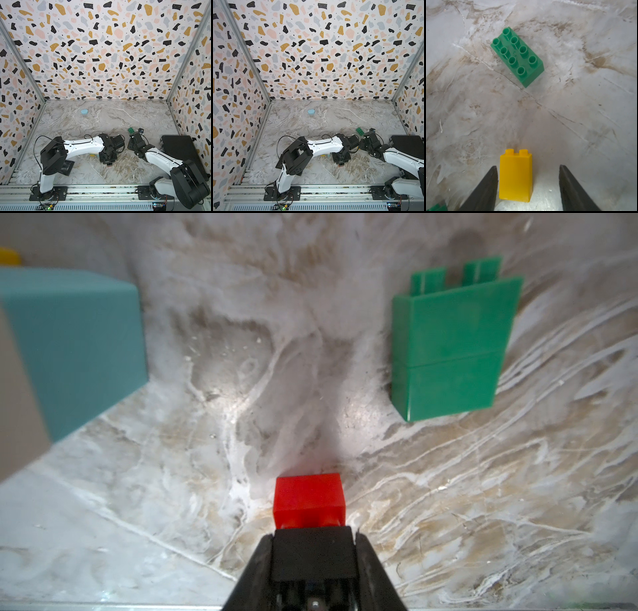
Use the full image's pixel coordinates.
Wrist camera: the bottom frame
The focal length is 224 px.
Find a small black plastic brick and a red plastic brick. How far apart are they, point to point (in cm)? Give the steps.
Small black plastic brick: pixel (313, 560), depth ≈ 8.1 cm
Red plastic brick: pixel (310, 504), depth ≈ 9.8 cm
Offset across the image ≈ 1.3 cm
Depth offset = 9.8 - 8.1 = 1.7 cm
Straight-line distance = sqrt(offset across the image^2 + depth offset^2) = sqrt(1.3^2 + 1.7^2) = 2.1 cm
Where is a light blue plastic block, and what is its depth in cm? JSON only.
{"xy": [75, 351], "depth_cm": 5.5}
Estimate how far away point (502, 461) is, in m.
0.114
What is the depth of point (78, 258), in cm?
6.7
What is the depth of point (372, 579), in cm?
6.9
